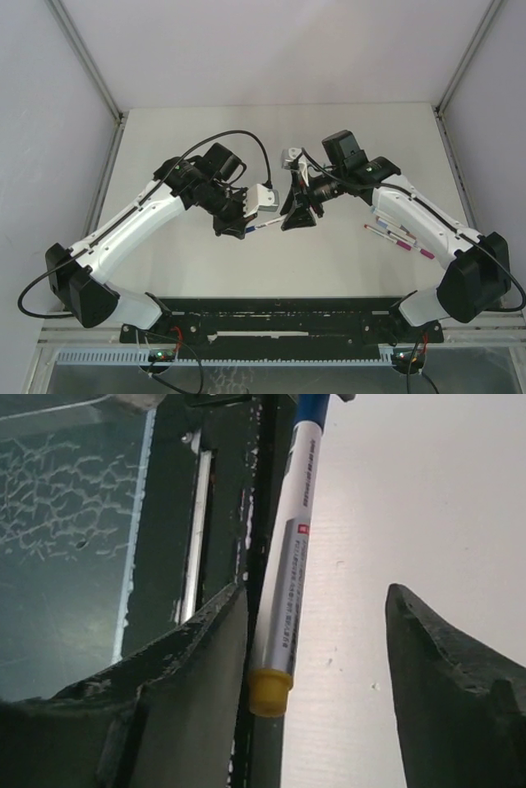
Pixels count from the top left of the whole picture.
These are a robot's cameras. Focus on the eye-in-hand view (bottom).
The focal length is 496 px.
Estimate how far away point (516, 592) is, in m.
0.34
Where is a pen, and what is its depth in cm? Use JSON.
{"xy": [290, 551], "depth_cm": 13.2}
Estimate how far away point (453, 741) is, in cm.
7.6
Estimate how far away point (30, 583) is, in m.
0.50
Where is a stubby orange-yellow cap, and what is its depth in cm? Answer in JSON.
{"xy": [270, 691], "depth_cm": 11.0}
